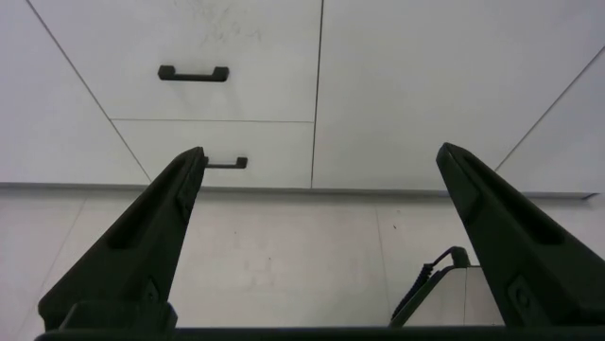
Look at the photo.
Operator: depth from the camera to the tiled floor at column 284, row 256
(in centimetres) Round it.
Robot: 72 cm or so.
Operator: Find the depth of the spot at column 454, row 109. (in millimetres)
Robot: The spot at column 454, row 109 sits about 521 mm away.
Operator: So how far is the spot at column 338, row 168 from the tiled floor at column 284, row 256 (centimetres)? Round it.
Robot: Close to 25 cm.
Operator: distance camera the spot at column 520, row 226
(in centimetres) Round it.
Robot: About 8 cm.
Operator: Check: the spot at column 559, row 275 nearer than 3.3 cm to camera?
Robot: Nope.
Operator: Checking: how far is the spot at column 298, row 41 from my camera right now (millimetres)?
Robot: About 427 mm from the camera.
